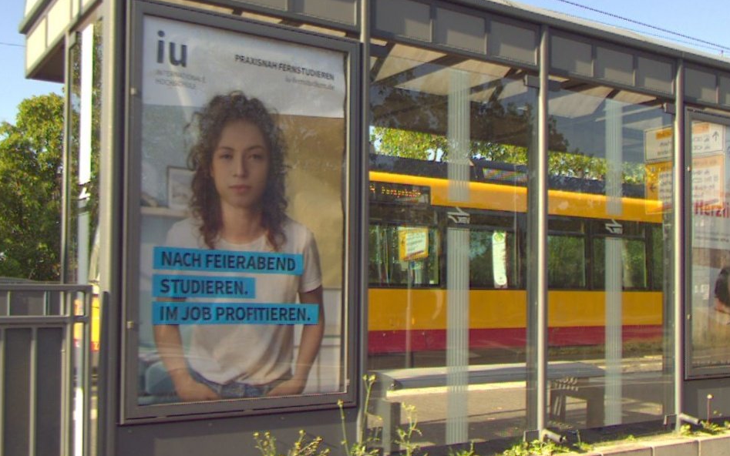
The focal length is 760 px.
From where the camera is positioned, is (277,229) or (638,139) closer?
(277,229)

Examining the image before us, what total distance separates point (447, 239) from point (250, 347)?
4.61ft

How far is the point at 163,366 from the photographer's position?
3342 millimetres

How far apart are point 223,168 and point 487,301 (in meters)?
10.2

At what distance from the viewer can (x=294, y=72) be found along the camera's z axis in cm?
389

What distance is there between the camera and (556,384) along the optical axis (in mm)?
5785

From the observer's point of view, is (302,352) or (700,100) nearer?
(302,352)

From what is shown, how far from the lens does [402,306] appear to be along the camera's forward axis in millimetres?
12219

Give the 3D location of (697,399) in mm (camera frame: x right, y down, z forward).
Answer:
(2350, 1195, 5817)

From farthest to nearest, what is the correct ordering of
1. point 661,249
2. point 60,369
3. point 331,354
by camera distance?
point 661,249 → point 331,354 → point 60,369

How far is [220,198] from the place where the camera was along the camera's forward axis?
3.58m

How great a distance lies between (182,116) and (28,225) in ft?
112

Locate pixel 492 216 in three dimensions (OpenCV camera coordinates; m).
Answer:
(2.65, -0.23, 16.85)

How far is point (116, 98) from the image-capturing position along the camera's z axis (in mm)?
3229

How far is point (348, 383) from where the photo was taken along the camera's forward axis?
396cm

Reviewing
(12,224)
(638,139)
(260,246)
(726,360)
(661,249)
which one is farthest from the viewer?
(12,224)

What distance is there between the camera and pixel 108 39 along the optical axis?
3.26m

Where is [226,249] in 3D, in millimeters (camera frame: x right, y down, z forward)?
(-678, 102, 3640)

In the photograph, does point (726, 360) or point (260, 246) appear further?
point (726, 360)

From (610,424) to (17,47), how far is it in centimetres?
464

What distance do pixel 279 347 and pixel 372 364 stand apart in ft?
3.26

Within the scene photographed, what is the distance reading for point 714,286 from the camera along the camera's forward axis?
19.7 ft

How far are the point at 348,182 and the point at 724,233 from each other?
140 inches
